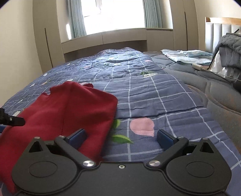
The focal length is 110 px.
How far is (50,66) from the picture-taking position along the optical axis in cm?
164.7

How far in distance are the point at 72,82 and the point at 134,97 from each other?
14.2 centimetres

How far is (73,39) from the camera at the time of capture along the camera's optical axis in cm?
147.7

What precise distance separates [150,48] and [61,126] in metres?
1.80

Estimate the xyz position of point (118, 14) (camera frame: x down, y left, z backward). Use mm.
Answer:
(-1761, 76, -1693)

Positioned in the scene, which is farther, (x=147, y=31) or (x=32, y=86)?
(x=147, y=31)

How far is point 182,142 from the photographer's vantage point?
0.08 metres

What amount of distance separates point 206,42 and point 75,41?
195.0 centimetres

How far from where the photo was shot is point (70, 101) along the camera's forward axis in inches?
7.53

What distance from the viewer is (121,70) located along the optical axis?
460 millimetres

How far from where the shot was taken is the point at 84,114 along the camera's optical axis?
0.570 feet

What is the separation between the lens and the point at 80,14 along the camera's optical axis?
1538mm

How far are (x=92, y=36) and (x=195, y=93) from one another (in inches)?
67.13

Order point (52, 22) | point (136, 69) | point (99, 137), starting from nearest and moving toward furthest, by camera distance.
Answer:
point (99, 137) < point (136, 69) < point (52, 22)

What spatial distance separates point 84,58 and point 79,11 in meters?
1.42

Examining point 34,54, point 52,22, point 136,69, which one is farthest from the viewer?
point 34,54

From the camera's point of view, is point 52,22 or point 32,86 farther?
point 52,22

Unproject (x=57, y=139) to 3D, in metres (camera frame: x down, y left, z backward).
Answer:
(0.031, 0.054, -0.081)

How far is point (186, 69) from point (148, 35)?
1.31 m

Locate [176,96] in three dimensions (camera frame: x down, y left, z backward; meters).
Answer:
(-0.017, -0.121, -0.233)

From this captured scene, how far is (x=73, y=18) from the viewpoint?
1.57 meters

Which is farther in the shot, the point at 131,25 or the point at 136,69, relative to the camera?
the point at 131,25

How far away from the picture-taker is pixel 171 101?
0.22 meters
